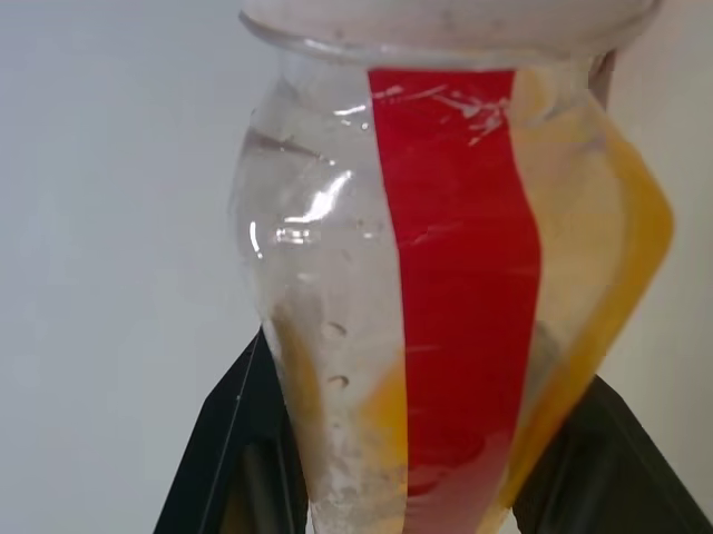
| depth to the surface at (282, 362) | 7.3 centimeters |
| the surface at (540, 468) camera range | 7.0 centimeters |
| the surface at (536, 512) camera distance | 7.0 centimeters |
